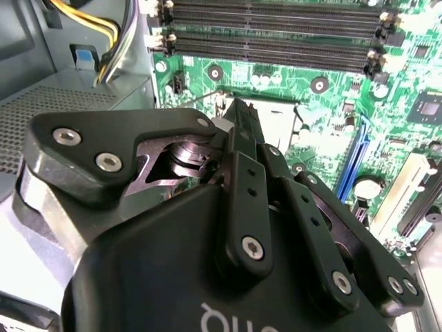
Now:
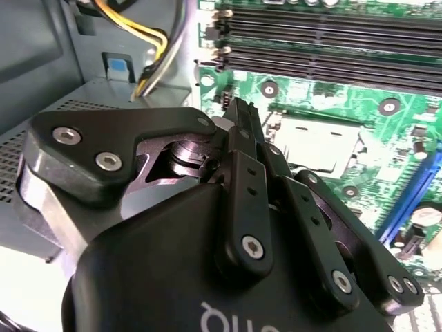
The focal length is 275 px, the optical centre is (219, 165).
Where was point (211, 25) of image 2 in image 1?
[153, 14]
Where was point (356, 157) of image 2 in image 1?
[297, 134]
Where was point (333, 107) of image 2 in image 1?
[272, 87]
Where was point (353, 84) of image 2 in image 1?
[285, 64]
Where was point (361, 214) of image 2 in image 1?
hidden
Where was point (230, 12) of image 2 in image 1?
[171, 2]
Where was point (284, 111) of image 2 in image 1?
[231, 93]
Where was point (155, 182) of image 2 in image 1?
on the gripper
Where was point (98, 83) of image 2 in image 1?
[68, 72]
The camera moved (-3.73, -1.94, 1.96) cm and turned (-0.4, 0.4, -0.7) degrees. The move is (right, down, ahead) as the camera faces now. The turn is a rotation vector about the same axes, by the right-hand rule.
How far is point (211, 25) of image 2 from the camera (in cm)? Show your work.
Same point in image 1: (153, 14)
Lens distortion: small
Corrected for the turn = (153, 14) rotated by (0.4, -0.4, 0.7) degrees = (153, 10)
Disparity in x = 153 − 211 = -58 px
Pixels from centre = 153 − 219 = -66 px
Depth = (focal length × move right − pixels from centre × move ahead) ÷ disparity = (275 × (-3.73) − (-66) × 1.96) ÷ (-58) = (-1025.75 − (-129.36)) ÷ (-58) = -896.39 ÷ (-58) = 15.5 cm
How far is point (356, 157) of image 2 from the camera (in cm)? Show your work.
Same point in image 1: (297, 134)
Lens distortion: small
Corrected for the turn = (297, 134) rotated by (0.4, -0.4, 0.7) degrees = (295, 133)
Disparity in x = 295 − 356 = -61 px
Pixels from centre = 295 − 219 = 76 px
Depth = (focal length × move right − pixels from centre × move ahead) ÷ disparity = (275 × (-3.73) − 76 × 1.96) ÷ (-61) = (-1025.75 − 148.96) ÷ (-61) = -1174.71 ÷ (-61) = 19.3 cm
